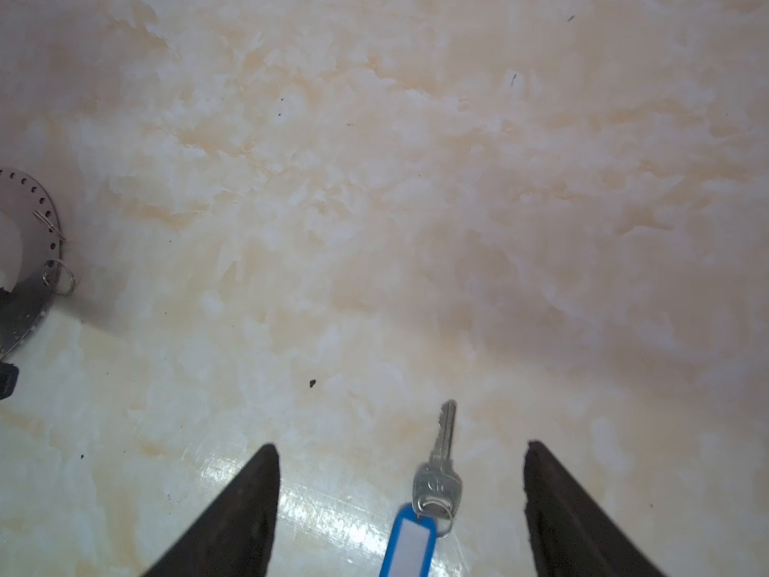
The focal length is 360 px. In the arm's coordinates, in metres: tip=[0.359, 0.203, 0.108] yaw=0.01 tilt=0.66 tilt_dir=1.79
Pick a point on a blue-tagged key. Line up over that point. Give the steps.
Blue-tagged key: pixel (414, 531)
Spot straight below the gripper: (424, 393)
Gap right in the picture ≈ -0.006 m
Gap up in the picture ≈ -0.061 m
Picture right, in the arm's axes = (cos(yaw), sin(yaw)) = (cos(0.01), sin(0.01)) = (1.000, 0.010)
Picture up, in the arm's axes = (-sin(yaw), cos(yaw)) = (-0.010, 1.000)
Move = gap right × picture right + gap up × picture up = -0.006 × (1.000, 0.010) + (-0.061) × (-0.010, 1.000) = (-0.005, -0.061) m
Goal = tip + move = (0.359, 0.203) + (-0.005, -0.061) = (0.354, 0.142) m
Length of the move = √((-0.005)² + (-0.061)²) = 0.061 m
Lined up already (within 0.02 m)? 0.061 ≥ 0.02, so no
